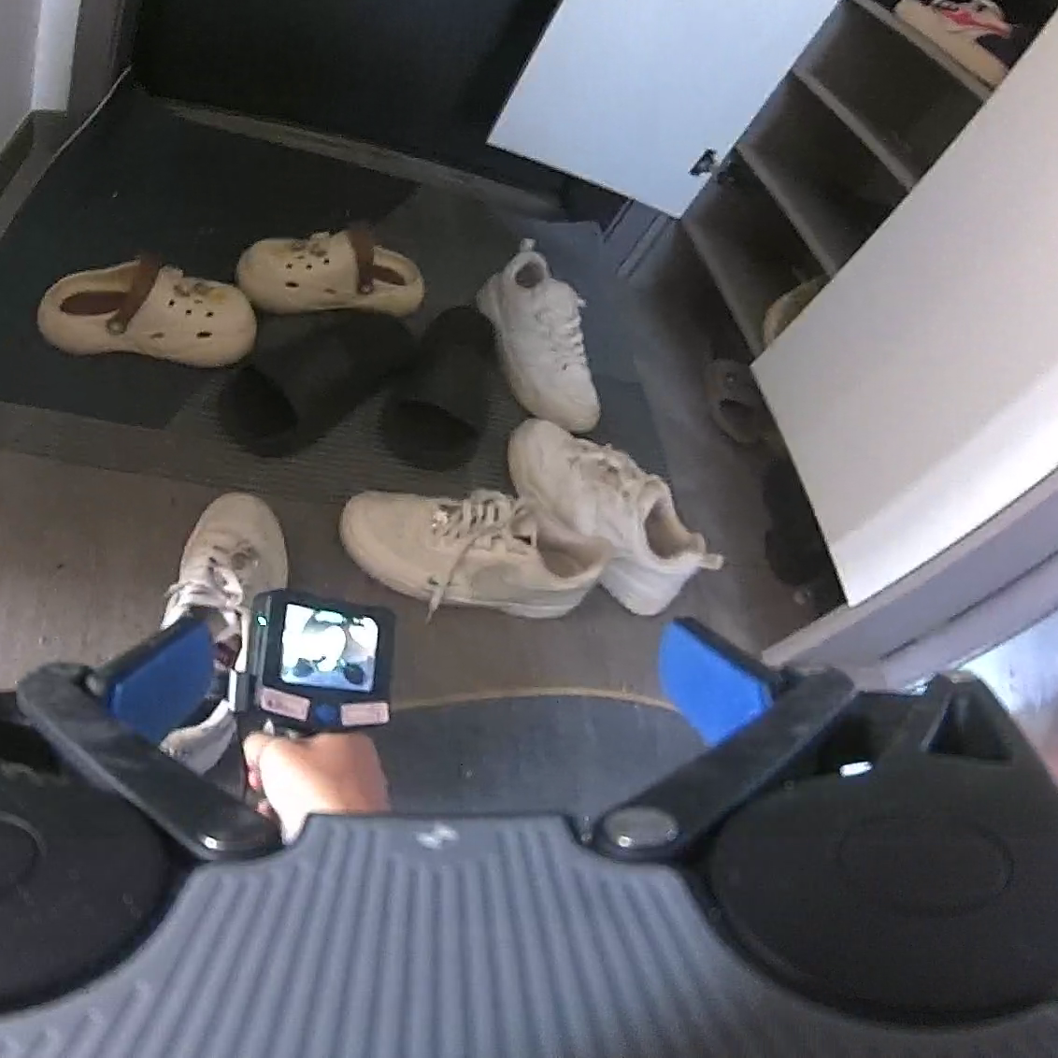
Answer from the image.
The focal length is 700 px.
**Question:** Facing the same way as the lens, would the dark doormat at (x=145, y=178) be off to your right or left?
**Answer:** Left.

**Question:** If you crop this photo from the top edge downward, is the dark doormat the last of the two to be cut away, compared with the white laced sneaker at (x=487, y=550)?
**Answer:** No.

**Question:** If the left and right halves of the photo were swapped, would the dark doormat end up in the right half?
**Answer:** Yes.

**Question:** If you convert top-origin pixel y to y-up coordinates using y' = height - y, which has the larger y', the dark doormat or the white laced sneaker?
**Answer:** The dark doormat.

